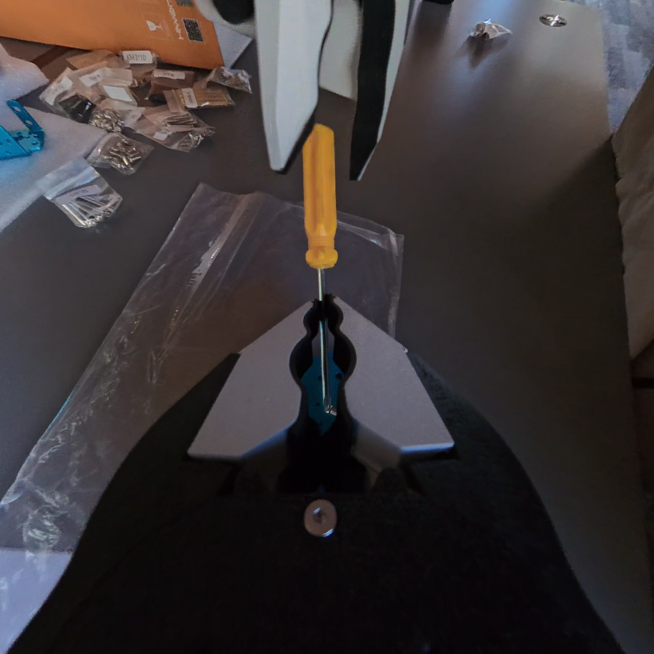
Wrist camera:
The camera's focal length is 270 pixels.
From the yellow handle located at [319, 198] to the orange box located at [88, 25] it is 0.380 metres.
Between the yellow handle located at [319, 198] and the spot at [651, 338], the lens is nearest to the yellow handle located at [319, 198].
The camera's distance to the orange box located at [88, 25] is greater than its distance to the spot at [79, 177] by 0.071 metres.
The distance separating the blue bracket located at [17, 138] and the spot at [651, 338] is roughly 0.500 metres.
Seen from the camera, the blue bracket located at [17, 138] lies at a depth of 0.235 metres.
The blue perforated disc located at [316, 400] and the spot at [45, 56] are 0.480 metres apart.
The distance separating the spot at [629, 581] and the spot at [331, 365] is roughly 0.172 metres.
